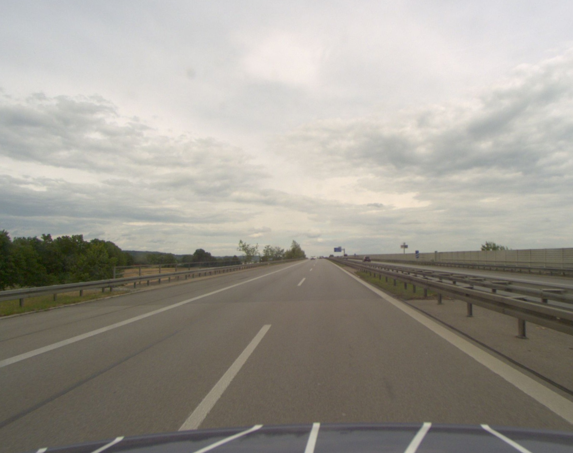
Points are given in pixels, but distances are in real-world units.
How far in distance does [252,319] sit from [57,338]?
14.1 feet

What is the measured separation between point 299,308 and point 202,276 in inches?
737

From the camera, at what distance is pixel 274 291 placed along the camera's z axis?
15495 mm

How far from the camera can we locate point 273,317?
29.0 ft

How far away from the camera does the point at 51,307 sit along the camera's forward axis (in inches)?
472

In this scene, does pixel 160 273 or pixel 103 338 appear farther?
pixel 160 273

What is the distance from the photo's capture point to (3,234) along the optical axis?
285ft

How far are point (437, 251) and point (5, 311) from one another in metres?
54.1

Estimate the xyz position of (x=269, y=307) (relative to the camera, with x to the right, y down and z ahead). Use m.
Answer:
(-0.50, 2.66, 10.55)

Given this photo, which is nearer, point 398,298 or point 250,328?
point 250,328

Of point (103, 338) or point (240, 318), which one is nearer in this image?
point (103, 338)

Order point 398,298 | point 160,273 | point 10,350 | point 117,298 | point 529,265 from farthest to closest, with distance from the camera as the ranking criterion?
point 529,265 → point 160,273 → point 117,298 → point 398,298 → point 10,350

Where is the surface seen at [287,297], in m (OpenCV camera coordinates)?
(0.10, 2.88, 13.14)

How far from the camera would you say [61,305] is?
12.4 metres

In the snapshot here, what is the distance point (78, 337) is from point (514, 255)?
1393 inches

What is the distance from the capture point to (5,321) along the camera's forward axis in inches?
389

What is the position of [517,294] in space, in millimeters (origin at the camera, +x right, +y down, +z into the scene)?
(5353, 1566, 6967)

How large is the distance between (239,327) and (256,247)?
199 feet

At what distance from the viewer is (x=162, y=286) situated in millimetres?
19649

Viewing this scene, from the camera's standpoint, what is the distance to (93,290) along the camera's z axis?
1415 centimetres

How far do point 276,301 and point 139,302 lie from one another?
5.67 meters

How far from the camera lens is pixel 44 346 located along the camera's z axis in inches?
269

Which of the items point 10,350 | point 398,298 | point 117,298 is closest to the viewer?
point 10,350
